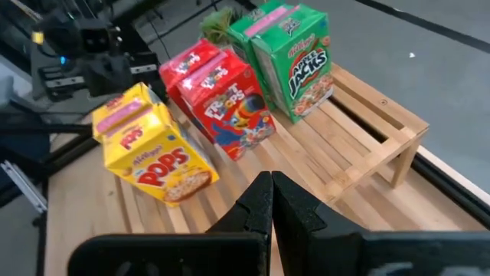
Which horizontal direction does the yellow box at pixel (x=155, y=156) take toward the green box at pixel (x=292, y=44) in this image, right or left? right
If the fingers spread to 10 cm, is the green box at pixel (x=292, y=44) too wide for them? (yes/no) No
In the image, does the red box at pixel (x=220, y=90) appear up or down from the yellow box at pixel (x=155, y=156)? up
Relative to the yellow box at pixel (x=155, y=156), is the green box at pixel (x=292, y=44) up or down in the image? up
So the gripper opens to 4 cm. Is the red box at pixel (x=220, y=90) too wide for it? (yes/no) Yes
